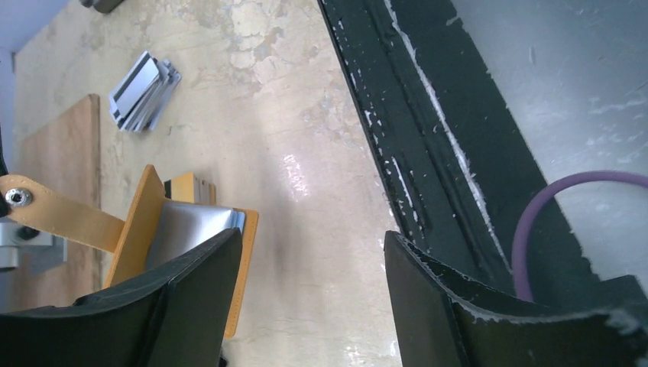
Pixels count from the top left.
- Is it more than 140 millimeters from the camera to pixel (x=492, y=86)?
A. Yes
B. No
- A.
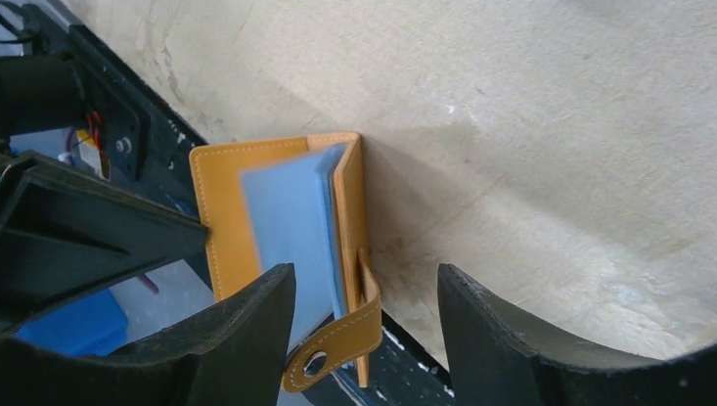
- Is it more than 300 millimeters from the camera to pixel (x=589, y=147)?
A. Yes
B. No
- B.
